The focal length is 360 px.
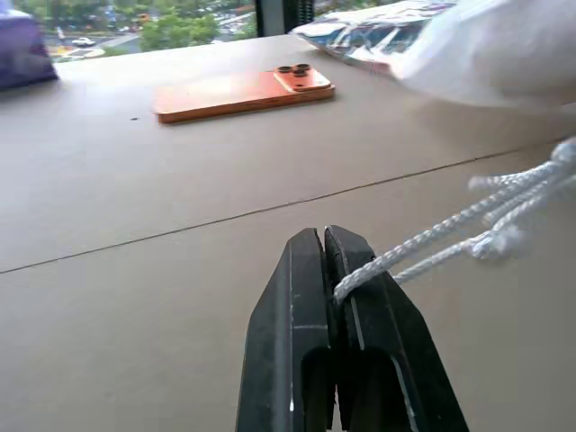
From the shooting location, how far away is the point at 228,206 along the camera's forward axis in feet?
0.644

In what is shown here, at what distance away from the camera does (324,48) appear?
17.58 inches

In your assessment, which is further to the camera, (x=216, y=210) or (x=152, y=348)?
(x=216, y=210)

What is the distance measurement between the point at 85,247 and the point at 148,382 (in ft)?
0.297

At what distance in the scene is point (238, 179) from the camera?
218 millimetres

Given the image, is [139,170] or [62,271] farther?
[139,170]

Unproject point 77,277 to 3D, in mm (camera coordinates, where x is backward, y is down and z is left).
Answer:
(-161, 28, 96)

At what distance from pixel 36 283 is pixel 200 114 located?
0.627 ft

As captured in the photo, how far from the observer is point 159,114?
1.003ft

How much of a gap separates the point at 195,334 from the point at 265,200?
0.288 feet

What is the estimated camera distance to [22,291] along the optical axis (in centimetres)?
15.6

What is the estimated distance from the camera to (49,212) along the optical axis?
20.5cm

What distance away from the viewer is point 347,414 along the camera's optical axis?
6.4cm

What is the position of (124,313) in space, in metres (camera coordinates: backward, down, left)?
(-0.143, 0.039, 0.066)

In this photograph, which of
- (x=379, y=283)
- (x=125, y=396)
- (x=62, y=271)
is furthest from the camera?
(x=62, y=271)

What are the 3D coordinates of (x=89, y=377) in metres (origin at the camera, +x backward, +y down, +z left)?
(-0.121, 0.056, 0.068)

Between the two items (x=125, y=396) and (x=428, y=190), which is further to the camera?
(x=428, y=190)

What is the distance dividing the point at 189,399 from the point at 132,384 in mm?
21

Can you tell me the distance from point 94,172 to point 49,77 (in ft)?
0.806

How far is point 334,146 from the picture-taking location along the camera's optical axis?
0.804ft

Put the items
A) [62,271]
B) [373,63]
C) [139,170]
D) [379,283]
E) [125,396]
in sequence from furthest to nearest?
[373,63]
[139,170]
[62,271]
[125,396]
[379,283]

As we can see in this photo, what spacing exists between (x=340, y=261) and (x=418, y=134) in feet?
0.680

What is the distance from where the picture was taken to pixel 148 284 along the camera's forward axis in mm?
155
